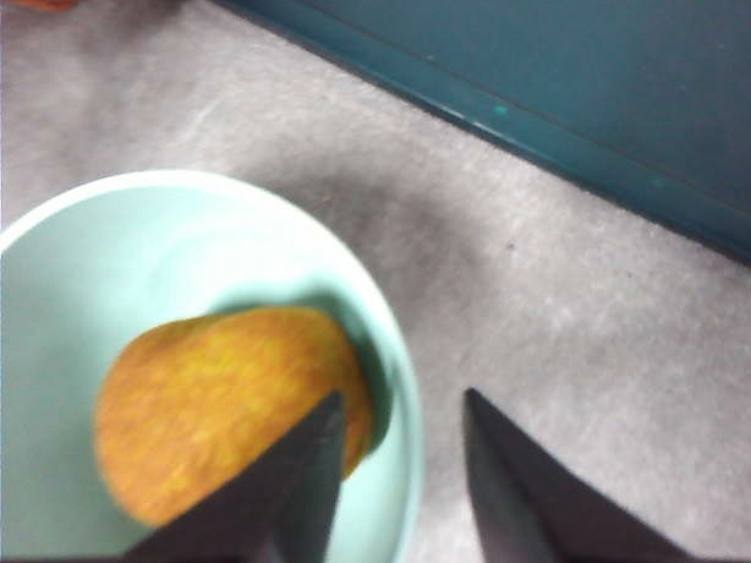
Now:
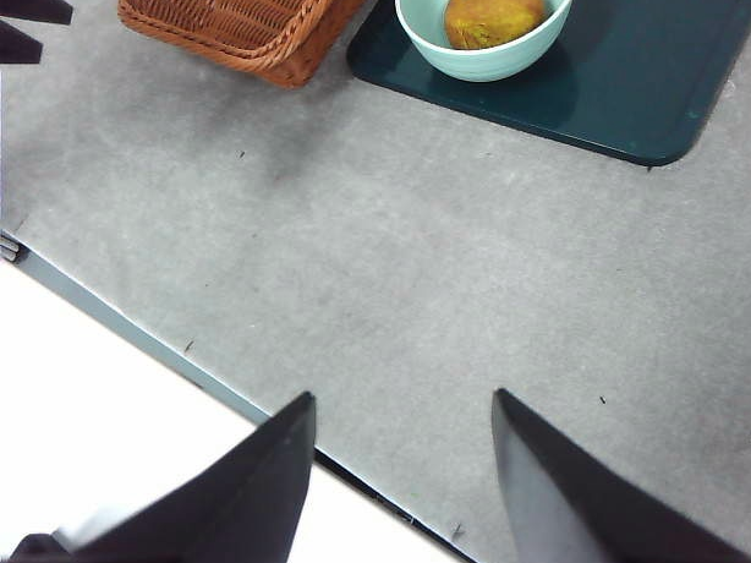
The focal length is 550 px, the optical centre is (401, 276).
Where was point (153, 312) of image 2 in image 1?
out of view
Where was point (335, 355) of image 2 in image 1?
out of view
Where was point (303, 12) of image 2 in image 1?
out of view
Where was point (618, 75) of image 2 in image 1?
out of view
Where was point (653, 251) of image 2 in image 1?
out of view
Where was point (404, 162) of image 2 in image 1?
hidden
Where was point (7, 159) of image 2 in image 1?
out of view
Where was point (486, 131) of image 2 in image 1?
[505, 184]
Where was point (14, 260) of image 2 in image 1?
out of view
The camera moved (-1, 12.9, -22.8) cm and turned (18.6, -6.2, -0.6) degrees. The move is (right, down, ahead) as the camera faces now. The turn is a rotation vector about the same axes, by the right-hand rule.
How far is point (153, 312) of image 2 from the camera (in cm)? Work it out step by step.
Match in image 1: out of view, so can't triangulate
Estimated depth ~ 40.4 cm
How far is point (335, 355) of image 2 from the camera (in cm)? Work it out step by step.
Match in image 1: out of view, so can't triangulate
Estimated depth ~ 35.6 cm
